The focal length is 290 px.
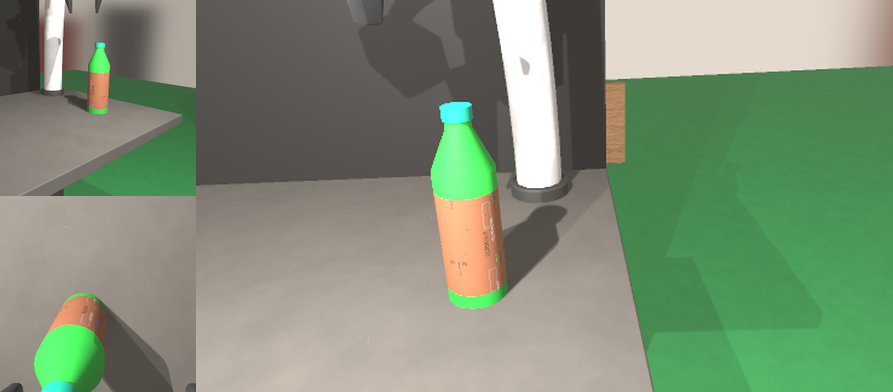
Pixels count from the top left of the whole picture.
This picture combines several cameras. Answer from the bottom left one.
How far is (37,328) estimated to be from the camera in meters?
0.426

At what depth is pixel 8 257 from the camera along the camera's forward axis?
0.402 meters

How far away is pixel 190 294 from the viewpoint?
404mm

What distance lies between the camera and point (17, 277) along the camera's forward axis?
16.08 inches

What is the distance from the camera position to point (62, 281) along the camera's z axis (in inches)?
16.03

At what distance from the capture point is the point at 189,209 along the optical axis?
37.5 cm

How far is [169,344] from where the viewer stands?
42.3cm
